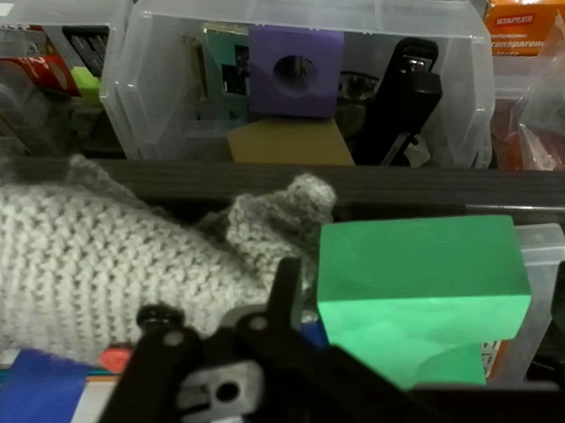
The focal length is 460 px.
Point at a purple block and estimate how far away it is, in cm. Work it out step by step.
Position in the image: (300, 104)
Endpoints: (249, 70), (340, 74)
Size in the image = √((340 − 249)² + (74 − 70)²) = 91 px
Real size ≈ 7.5 cm
Depth = focal length × real size ÷ size in the image = 460 × 7.5 ÷ 91 = 37.9 cm
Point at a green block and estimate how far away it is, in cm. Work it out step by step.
Position in the image: (422, 264)
Endpoints: (318, 307), (530, 296)
Size in the image = √((530 − 318)² + (307 − 296)²) = 212 px
Real size ≈ 7.1 cm
Depth = focal length × real size ÷ size in the image = 460 × 7.1 ÷ 212 = 15.4 cm
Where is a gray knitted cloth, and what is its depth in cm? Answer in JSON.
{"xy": [86, 264], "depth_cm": 16.6}
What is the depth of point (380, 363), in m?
0.188
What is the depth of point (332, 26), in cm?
35.8
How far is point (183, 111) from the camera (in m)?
0.443
